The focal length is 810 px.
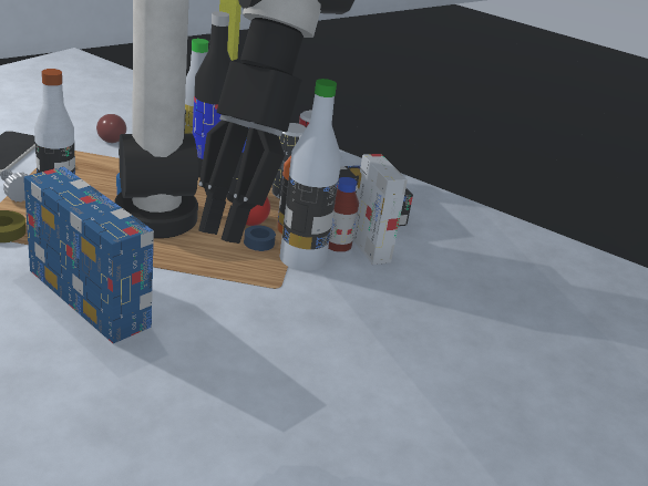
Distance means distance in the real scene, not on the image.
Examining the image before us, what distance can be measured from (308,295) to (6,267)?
0.45 metres

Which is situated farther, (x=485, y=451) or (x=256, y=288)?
(x=256, y=288)

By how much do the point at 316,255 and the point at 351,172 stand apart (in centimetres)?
25.1

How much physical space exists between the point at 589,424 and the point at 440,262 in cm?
39.8

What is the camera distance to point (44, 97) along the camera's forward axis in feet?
4.16

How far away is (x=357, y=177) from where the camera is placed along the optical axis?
1.46 meters

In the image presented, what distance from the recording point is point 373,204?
131.0cm

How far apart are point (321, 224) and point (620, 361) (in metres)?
0.49

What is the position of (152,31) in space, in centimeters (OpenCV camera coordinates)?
(-24.8, -30.5, 117.8)

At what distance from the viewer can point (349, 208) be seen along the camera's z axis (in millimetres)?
1318

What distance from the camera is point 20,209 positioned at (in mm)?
1345

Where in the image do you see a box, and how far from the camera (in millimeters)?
[90,252], 1054 millimeters

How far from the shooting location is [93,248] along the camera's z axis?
3.426 ft

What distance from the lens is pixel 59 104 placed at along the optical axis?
4.188 feet

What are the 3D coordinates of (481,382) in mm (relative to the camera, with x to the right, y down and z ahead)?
(216, 191, 1113)

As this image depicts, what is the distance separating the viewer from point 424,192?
5.227 ft
